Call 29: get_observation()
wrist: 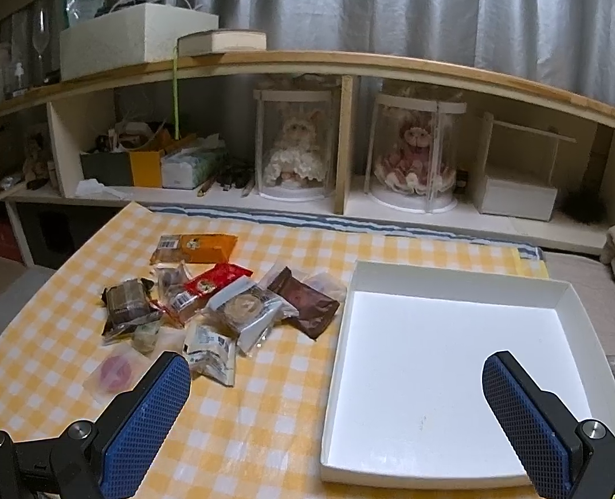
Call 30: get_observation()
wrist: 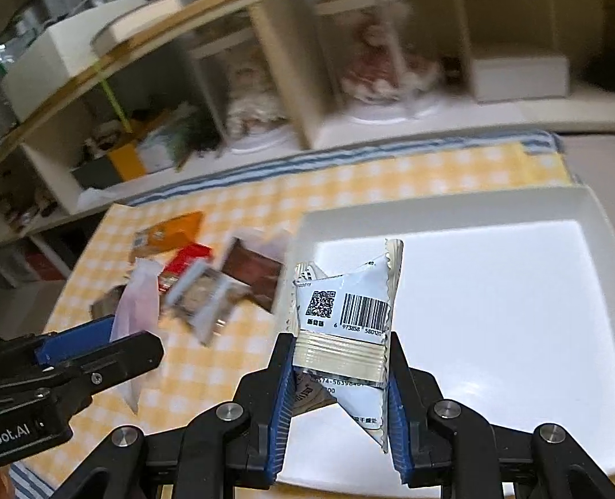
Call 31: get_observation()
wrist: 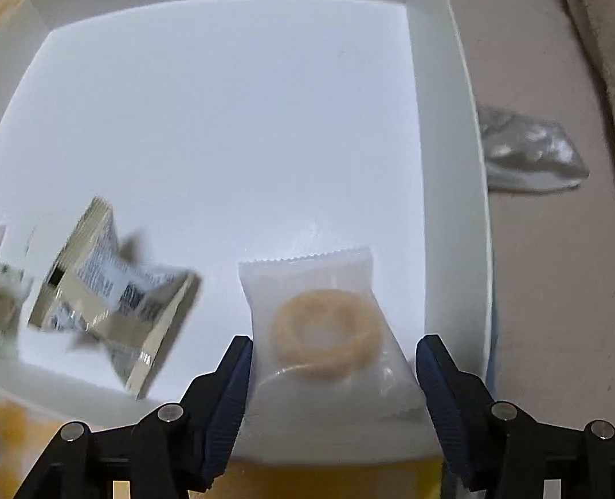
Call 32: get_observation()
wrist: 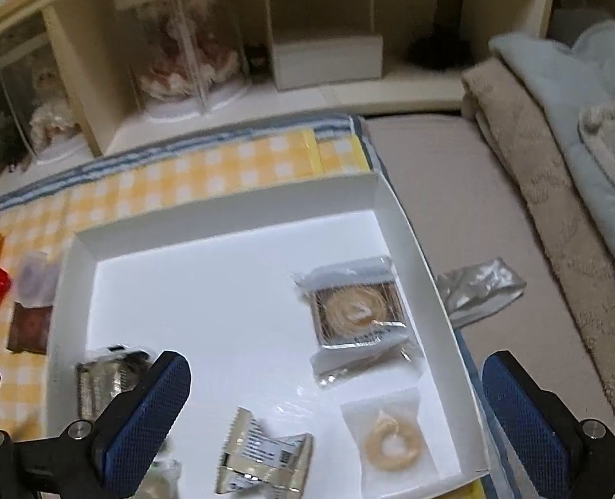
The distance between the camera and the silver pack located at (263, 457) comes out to twenty centimetres.
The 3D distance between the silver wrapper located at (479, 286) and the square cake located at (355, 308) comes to thirteen centimetres.
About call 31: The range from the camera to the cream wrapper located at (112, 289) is twelve centimetres.
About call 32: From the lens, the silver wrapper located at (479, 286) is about twenty-nine centimetres away.
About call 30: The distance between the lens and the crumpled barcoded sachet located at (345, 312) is eleven centimetres.
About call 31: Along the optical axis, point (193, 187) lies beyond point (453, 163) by three centimetres.
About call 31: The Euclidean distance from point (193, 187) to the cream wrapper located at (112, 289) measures six centimetres.
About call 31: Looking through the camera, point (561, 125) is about twenty centimetres away.
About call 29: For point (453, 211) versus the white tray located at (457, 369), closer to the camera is the white tray located at (457, 369).
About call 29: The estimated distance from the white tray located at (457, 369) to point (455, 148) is forty-four centimetres.
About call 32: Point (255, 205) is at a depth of thirty-two centimetres.
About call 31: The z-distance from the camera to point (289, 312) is fourteen centimetres.
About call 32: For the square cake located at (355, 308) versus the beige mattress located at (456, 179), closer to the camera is the square cake.
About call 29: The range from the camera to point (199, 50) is fifty centimetres.
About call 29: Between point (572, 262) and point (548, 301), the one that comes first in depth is point (548, 301).
